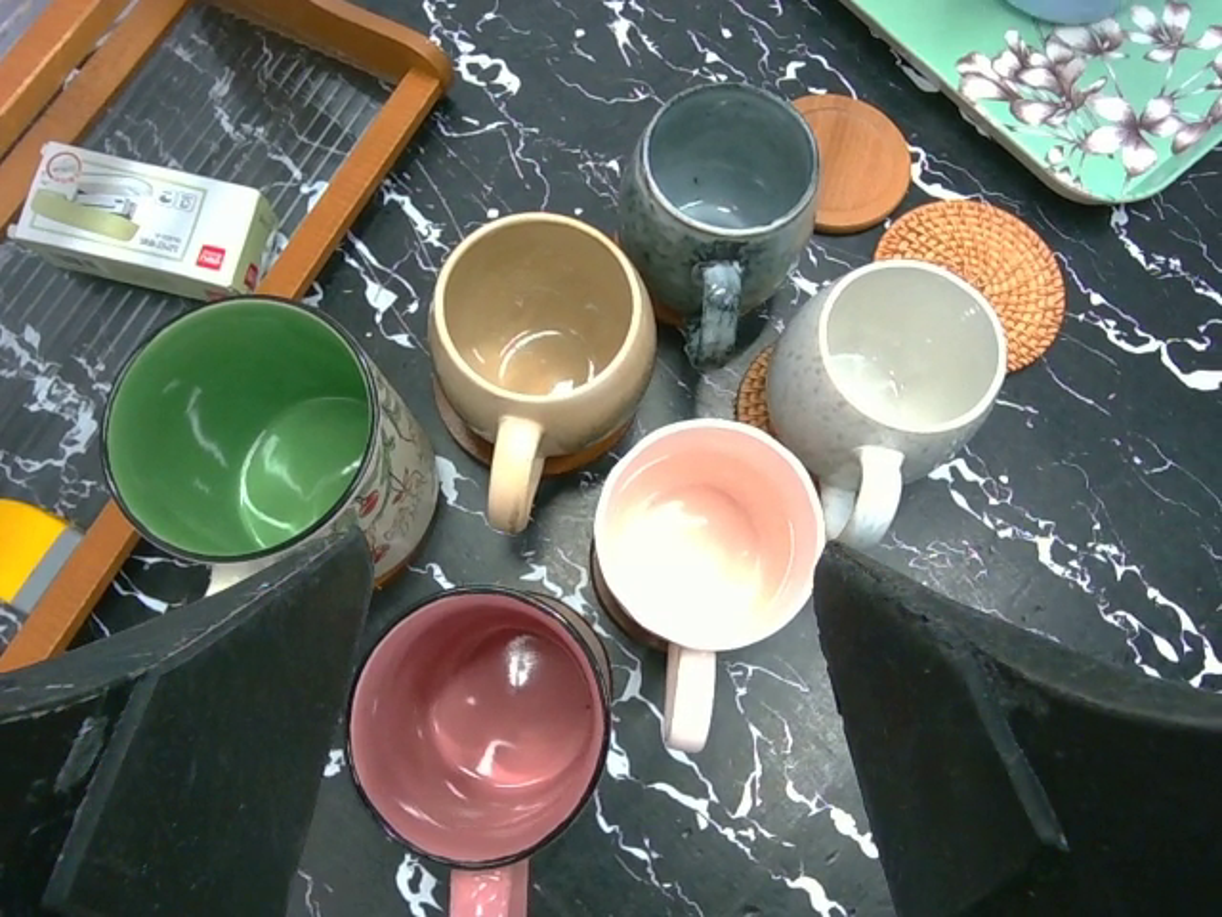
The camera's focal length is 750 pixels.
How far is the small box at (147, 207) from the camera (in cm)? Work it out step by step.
Physical span ≈ 6.1 cm
Endpoints: (130, 282), (157, 166)
Span in the image = √((157 − 130)² + (282 − 166)²) = 119 px
Depth = focal length × physical span ÷ span in the image = 750 × 6.1 ÷ 119 = 38.4 cm
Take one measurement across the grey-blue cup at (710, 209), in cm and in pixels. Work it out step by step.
Physical span ≈ 8.8 cm
Endpoints: (634, 152), (790, 269)
Span in the image = √((790 − 634)² + (269 − 152)²) = 195 px
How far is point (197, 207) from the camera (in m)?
0.38
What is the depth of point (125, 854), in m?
0.07
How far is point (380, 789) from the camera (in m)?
0.24
